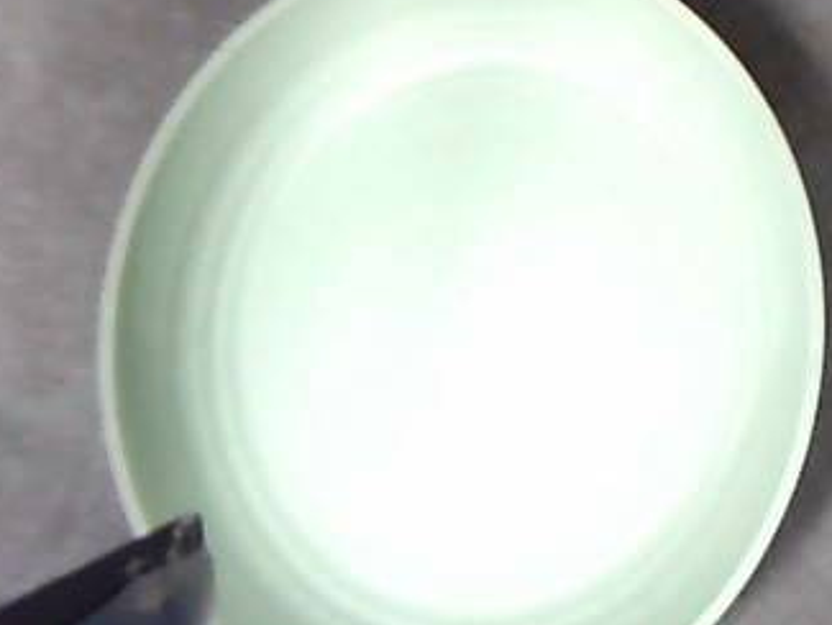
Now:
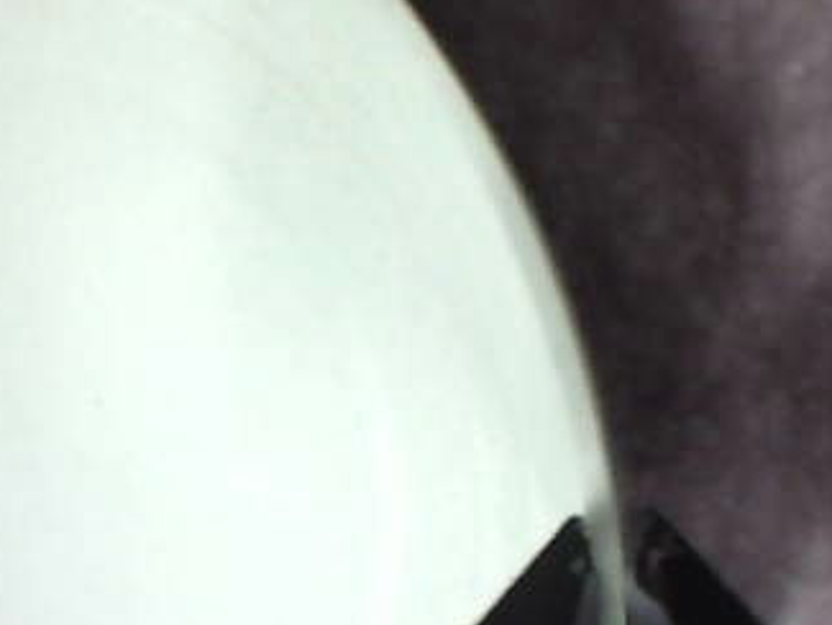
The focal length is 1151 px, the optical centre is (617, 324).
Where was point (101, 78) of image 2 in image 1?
[515, 118]
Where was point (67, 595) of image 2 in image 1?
[439, 411]
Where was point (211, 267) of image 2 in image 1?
[563, 214]
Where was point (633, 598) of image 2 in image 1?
on the gripper
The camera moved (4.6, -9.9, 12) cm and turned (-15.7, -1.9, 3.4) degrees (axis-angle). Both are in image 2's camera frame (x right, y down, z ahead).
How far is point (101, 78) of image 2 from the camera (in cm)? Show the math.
Match in image 1: (515, 118)
Lens distortion: small
With the camera's turn undone = (515, 118) rotated by (15.7, 1.9, -3.4) degrees = (523, -226)
Disparity in x = 523 - 101 = 422 px
Pixels from centre = 523 - 617 = -94 px
Depth = (focal length × move right - pixels from centre × move ahead) / disparity = (1151 × 4.6 - (-94) × 12) / 422 = (5294.6 - (-1128)) / 422 = 6422.6 / 422 = 15.2 cm
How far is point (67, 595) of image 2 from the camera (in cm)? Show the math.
Match in image 1: (439, 411)
Lens distortion: small
With the camera's turn undone = (439, 411) rotated by (15.7, 1.9, -3.4) degrees = (472, 102)
Disparity in y = 102 - 595 = -493 px
Pixels from centre = 102 - 324 = -222 px
Depth = (focal length × move down - pixels from centre × move ahead) / disparity = (1151 × (-9.9) - (-222) × 12) / (-493) = (-11394.9 - (-2664)) / (-493) = -8730.9 / (-493) = 17.7 cm
